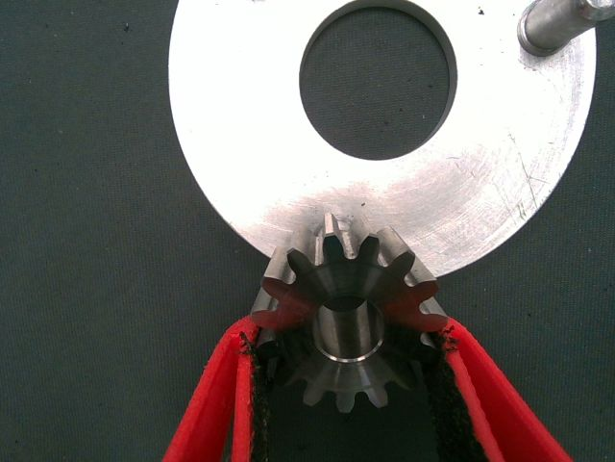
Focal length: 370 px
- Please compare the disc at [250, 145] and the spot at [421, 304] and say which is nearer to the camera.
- the spot at [421, 304]
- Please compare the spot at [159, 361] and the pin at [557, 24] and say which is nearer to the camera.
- the pin at [557, 24]
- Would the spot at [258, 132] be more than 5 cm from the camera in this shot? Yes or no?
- yes
